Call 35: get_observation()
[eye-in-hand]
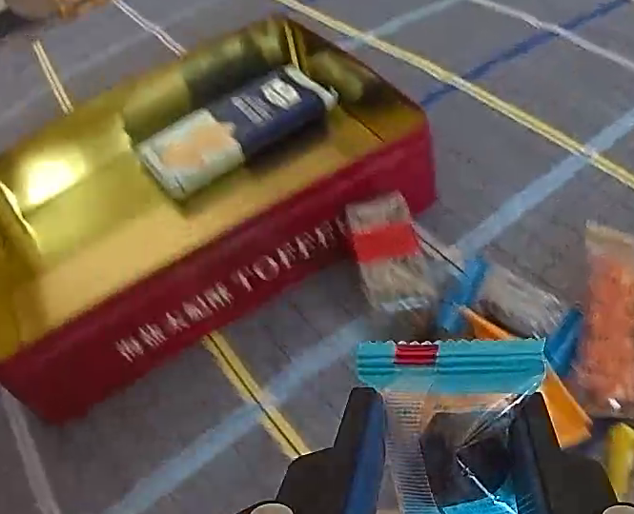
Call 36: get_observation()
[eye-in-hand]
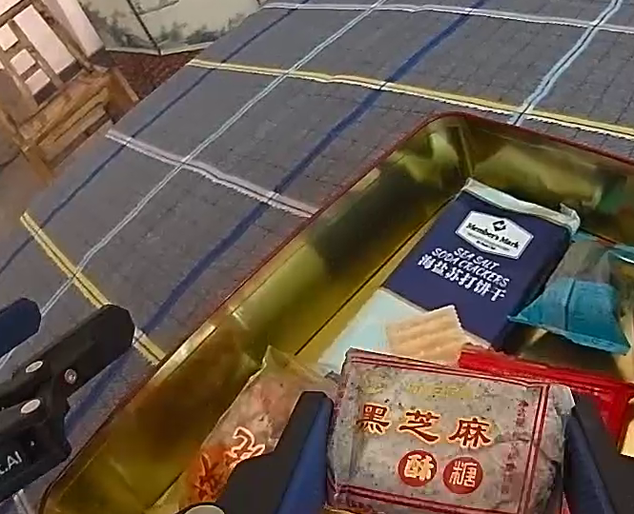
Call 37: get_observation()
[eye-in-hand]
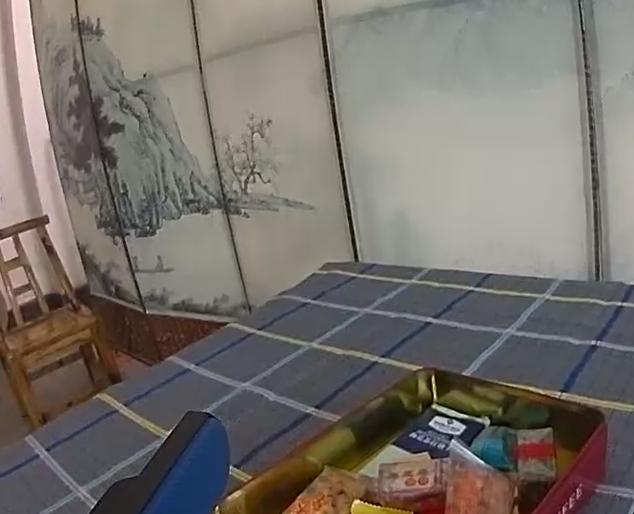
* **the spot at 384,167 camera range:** 107.6 centimeters
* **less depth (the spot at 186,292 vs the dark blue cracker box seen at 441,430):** the dark blue cracker box seen at 441,430
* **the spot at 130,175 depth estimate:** 174.0 centimeters
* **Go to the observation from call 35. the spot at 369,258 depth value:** 23.5 centimeters
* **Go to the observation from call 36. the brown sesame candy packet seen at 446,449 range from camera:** 10.4 centimeters
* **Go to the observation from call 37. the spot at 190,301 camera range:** 177.4 centimeters
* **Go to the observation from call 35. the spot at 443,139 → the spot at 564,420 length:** 19.9 centimeters
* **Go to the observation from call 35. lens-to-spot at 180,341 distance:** 26.2 centimeters
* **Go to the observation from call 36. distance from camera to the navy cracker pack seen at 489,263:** 21.8 centimeters
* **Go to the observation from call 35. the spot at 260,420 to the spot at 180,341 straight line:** 5.5 centimeters
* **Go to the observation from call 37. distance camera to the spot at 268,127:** 129.6 centimeters
